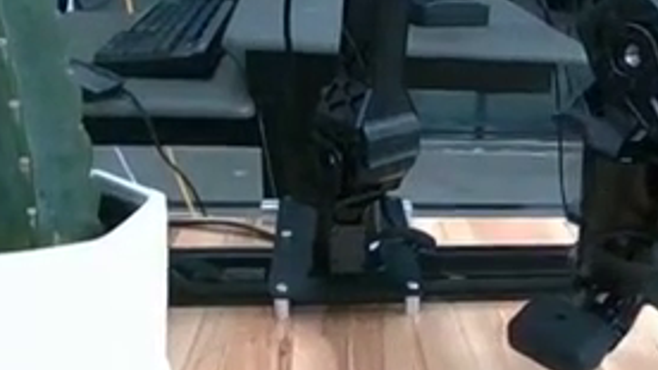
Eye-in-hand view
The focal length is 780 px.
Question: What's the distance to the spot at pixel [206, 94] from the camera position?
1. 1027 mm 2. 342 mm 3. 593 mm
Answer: 1. 1027 mm

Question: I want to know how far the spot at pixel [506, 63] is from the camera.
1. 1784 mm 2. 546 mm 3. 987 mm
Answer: 3. 987 mm

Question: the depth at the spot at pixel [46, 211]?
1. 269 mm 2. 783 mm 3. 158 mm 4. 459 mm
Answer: 4. 459 mm

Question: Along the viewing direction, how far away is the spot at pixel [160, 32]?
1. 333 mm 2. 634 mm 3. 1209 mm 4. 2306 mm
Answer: 3. 1209 mm

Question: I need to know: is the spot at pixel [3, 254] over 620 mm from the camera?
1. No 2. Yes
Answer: 1. No

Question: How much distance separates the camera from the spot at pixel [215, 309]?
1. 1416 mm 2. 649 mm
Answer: 2. 649 mm

